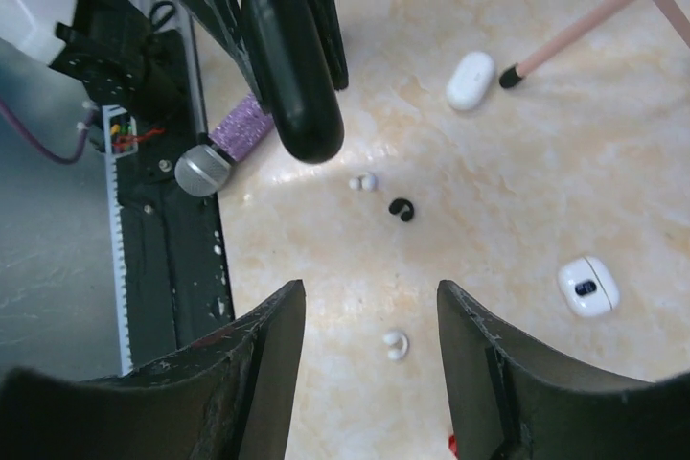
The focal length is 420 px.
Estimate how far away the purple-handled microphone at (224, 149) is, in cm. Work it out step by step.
Actual size ≈ 4.1 cm
Endpoints: (210, 134), (237, 163)
Size in the image = sqrt((237 - 210)^2 + (163 - 134)^2) = 40 px
Distance from the camera = focal length * actual size / size in the image = 420 * 4.1 / 40 = 43.0 cm
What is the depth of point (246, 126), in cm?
44.2
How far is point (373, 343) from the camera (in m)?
0.410
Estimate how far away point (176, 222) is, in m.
0.465
